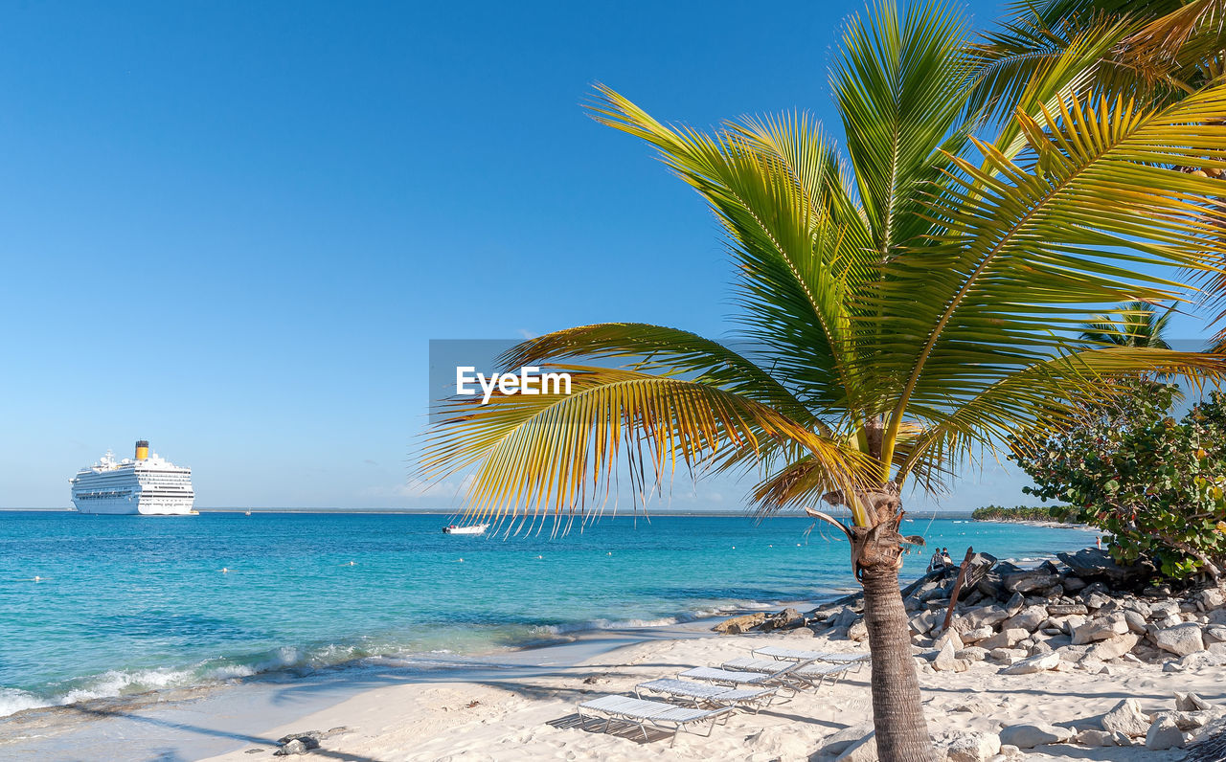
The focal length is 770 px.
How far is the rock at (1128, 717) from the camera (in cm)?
544.1
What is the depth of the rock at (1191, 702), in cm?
573.8
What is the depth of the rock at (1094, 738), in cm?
540.2
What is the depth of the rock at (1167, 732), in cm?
499.6
